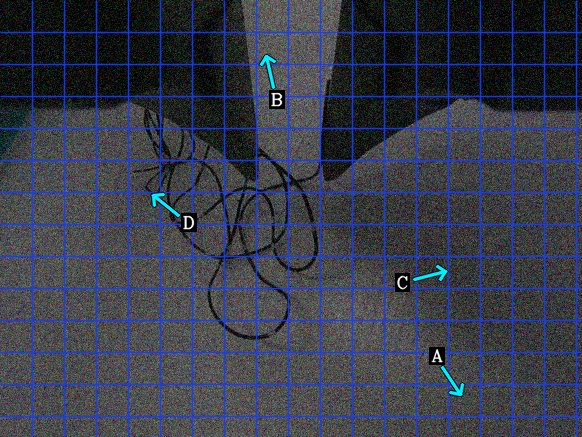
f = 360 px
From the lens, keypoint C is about 12.3 cm away.
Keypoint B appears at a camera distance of 22.5 cm.
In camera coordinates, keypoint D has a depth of 22.8 cm.
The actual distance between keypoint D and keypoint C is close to 18.3 cm.
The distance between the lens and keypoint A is 10.8 cm.
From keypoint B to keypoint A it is 20.6 cm.
